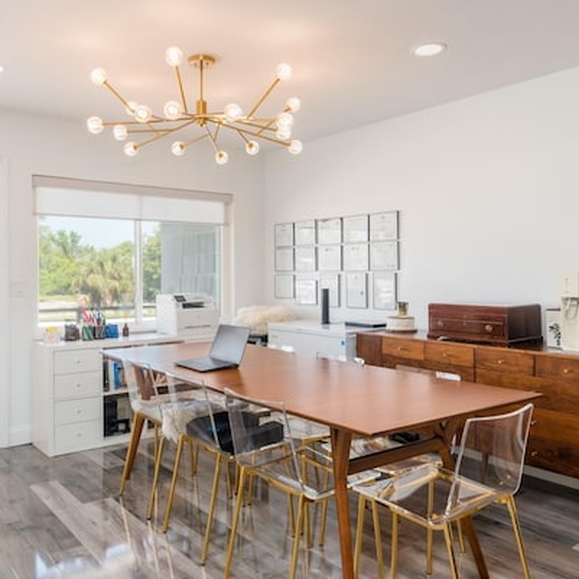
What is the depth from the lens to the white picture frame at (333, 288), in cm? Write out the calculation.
Edges: (331, 272), (331, 307)
Actual size parallel to the image plane: about 30.2 cm
Size in pixels = 307 - 272 = 35 px
Focal length: about 570 px
Distance from the camera = focal length * actual size / size in pixels = 570 * 30.2 / 35 = 491.8 cm
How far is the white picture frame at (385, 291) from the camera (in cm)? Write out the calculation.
Edges: (384, 271), (384, 310)
Actual size parallel to the image plane: about 30.2 cm
Size in pixels = 310 - 271 = 39 px
Distance from the camera = focal length * actual size / size in pixels = 570 * 30.2 / 39 = 441.4 cm
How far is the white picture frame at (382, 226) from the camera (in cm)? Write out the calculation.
Edges: (384, 211), (384, 240)
Actual size parallel to the image plane: about 22.5 cm
Size in pixels = 240 - 211 = 29 px
Distance from the camera = focal length * actual size / size in pixels = 570 * 22.5 / 29 = 442.2 cm
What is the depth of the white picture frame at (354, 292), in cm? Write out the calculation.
Edges: (356, 272), (356, 309)
Actual size parallel to the image plane: about 29.8 cm
Size in pixels = 309 - 272 = 37 px
Distance from the camera = focal length * actual size / size in pixels = 570 * 29.8 / 37 = 459.1 cm
